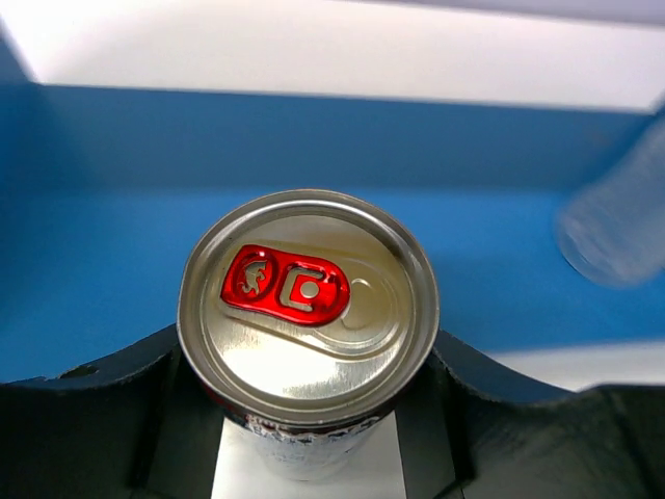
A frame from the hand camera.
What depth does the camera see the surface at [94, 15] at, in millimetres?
Depth: 327 mm.

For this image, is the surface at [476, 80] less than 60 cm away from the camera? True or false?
True

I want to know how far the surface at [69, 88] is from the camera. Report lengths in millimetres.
That's 278 mm.

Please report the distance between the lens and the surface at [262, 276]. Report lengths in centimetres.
About 8.5 cm.

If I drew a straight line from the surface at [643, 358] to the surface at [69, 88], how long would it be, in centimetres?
Best guess: 41.7 cm.

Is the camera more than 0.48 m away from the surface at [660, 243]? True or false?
False

